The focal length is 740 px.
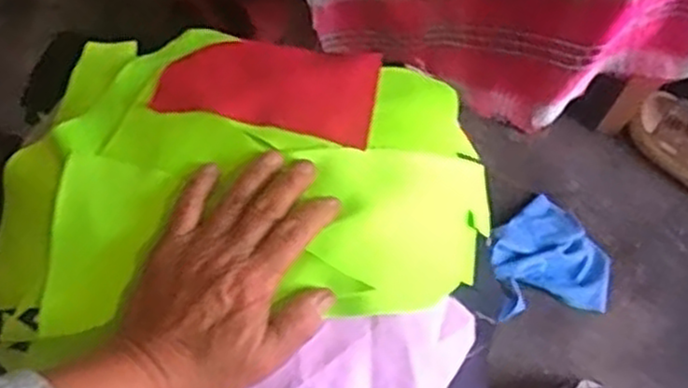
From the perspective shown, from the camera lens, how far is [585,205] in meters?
1.026

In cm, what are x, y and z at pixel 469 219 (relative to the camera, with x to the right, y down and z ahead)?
(8.0, 1.7, 48.8)

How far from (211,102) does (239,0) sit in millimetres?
679

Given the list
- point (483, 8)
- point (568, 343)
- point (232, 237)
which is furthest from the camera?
point (568, 343)

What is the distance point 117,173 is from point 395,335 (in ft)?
0.641

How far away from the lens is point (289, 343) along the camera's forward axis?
15.92 inches

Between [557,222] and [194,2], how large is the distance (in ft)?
1.980

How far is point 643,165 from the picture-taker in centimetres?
106.3

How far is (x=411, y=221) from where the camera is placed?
17.98 inches

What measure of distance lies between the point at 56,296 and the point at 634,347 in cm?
74.7

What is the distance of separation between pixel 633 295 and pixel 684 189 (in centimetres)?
18.1

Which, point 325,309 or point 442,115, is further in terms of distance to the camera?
point 442,115

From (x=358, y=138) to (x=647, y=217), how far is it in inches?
26.64

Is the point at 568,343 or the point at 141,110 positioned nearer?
the point at 141,110

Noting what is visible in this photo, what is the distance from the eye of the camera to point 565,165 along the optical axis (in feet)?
3.422

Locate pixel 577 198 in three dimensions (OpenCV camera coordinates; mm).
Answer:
(310, 7, 1028)

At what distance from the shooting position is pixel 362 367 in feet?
1.389

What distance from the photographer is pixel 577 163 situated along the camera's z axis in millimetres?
1048

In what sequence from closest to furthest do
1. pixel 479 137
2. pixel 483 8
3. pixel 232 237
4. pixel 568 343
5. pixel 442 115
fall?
pixel 232 237 < pixel 442 115 < pixel 483 8 < pixel 568 343 < pixel 479 137

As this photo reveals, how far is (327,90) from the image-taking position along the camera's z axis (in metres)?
0.497

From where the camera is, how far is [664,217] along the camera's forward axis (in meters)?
1.031

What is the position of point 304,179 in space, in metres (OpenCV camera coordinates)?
(-0.024, -0.008, 0.441)
